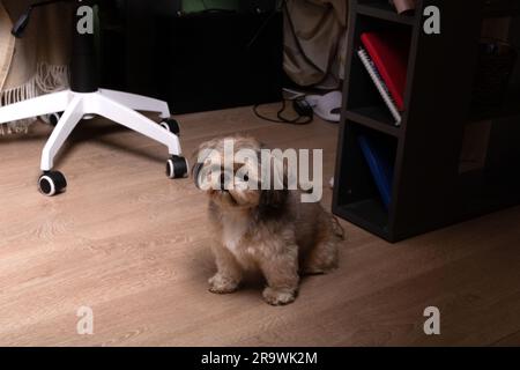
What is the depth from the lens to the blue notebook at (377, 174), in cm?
202.0
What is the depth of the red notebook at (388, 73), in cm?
189.2
